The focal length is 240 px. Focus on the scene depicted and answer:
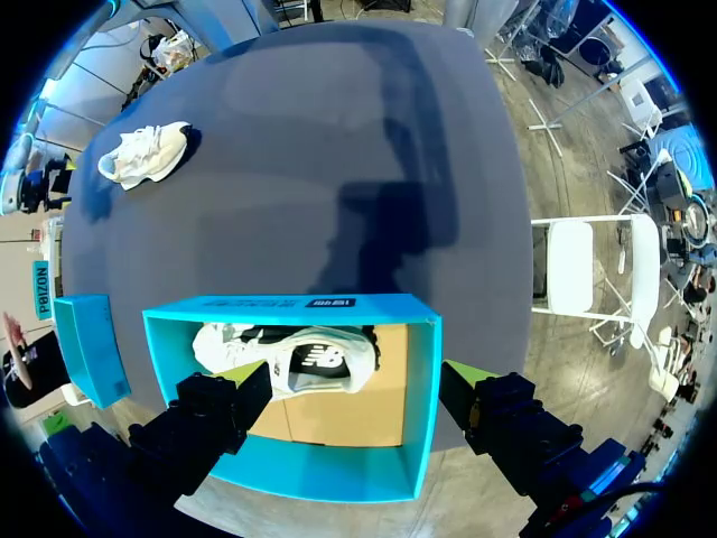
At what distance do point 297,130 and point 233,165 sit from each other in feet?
0.42

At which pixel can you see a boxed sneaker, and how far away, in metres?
[304, 356], 0.311 metres

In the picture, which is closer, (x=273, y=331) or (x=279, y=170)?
(x=273, y=331)

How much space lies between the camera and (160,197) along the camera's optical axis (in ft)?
1.16

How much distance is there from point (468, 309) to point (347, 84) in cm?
44.8

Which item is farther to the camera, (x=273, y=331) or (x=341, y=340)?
(x=273, y=331)

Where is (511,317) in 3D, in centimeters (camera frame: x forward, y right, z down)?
(34.6, 27.0, 7.6)

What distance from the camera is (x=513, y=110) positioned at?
102.5 centimetres

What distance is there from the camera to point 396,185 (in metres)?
0.34

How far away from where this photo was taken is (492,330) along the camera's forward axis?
34.8 cm

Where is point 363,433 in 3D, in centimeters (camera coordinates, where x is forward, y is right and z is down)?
(36.0, 1.2, 28.7)

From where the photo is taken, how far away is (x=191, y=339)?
0.32m

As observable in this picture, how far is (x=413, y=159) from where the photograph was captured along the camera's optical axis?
0.34m

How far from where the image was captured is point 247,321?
0.22m

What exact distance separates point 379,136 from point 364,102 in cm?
7.8

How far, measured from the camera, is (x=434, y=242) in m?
0.34

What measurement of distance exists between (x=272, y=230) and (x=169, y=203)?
10.25 inches
